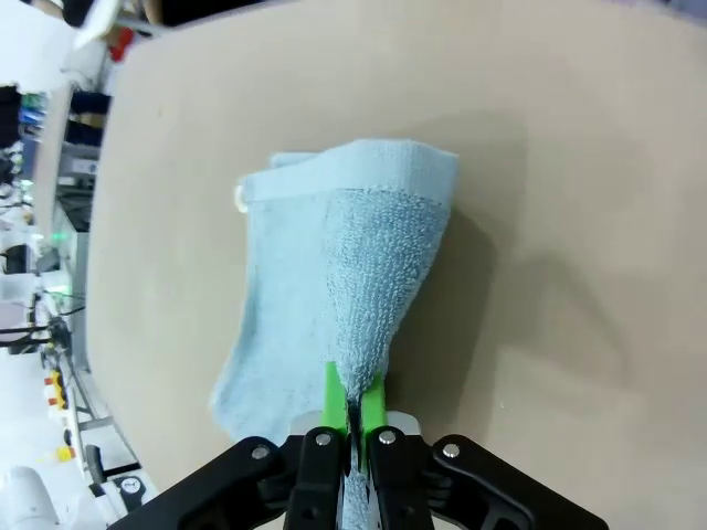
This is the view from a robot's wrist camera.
How far away from the viewer does point column 39, row 120 sit? 153.2 centimeters
How much more remote from the camera is point column 86, row 243 than point column 122, row 108? 80.6 centimeters
the depth at point column 468, row 101? 17.4 centimeters
How far is point column 122, row 108 away from point column 544, row 30? 58.1 centimeters
What distance separates point column 39, row 120 from point column 684, row 324? 244.3 centimeters
Work out how far point column 544, row 30 is from the camera's viewpoint. 14.6 centimeters
